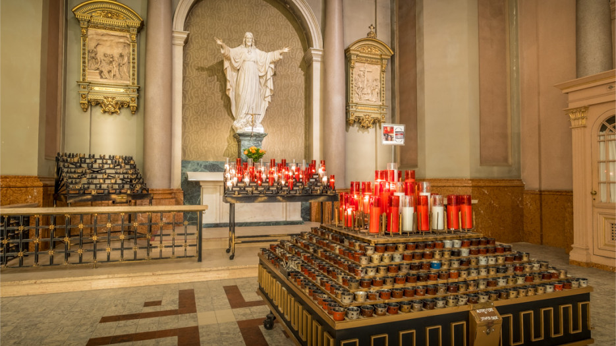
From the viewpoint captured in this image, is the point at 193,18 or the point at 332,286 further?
the point at 193,18

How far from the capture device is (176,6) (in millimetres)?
6840

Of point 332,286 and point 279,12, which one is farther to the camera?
point 279,12

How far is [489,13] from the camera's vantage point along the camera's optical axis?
6.73 metres

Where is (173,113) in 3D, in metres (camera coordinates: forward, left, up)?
(6.85, 2.64, 1.18)

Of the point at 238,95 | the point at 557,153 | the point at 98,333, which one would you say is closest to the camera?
the point at 98,333

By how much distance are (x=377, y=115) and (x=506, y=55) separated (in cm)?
277

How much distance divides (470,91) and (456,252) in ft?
16.7

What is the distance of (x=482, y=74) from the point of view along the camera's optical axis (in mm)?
6609

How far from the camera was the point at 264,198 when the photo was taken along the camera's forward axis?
450cm

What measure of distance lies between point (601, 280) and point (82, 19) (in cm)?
871

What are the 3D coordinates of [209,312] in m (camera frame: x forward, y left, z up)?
(3.17, 0.90, -1.26)

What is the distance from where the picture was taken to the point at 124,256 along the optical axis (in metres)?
4.71

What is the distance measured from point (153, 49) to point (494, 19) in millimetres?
6486

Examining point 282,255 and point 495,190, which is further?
point 495,190

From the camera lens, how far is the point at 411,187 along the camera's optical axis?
104 inches

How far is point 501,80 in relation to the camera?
6.72 metres

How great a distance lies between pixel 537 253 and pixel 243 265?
4569mm

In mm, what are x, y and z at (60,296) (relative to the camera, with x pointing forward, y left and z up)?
(3535, 2507, -1254)

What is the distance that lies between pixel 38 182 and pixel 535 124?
8.15m

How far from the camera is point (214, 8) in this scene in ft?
24.4

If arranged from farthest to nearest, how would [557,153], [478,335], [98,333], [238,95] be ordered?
[238,95], [557,153], [98,333], [478,335]

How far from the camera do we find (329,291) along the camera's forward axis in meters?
2.09
